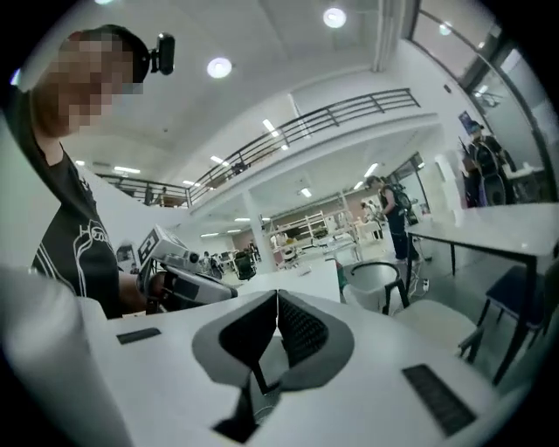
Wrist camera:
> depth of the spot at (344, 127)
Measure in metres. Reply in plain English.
The camera sees the spot at (344, 127) at a depth of 2.227 m.
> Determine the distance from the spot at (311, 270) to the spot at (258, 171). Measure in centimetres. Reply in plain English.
The distance from the spot at (311, 270) to the spot at (258, 171) is 274.2 cm.
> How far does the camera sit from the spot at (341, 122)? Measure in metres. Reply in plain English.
The camera is separated from the spot at (341, 122) by 2.444 m.
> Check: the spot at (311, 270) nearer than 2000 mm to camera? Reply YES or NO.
YES.
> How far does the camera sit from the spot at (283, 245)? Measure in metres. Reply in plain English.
The spot at (283, 245) has a depth from the camera of 3.254 m.
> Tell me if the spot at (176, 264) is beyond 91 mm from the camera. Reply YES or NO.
YES.
